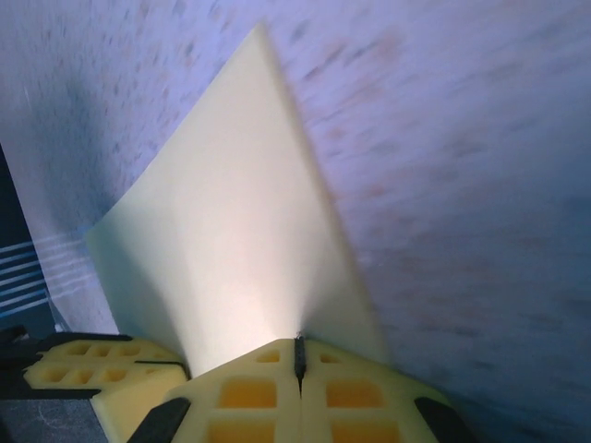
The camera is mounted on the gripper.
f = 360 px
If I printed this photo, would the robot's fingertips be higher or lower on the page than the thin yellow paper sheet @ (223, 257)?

Lower.

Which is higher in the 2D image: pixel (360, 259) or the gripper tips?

Pixel (360, 259).

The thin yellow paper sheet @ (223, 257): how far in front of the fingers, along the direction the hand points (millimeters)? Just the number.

30

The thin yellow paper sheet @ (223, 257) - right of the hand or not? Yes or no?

No.

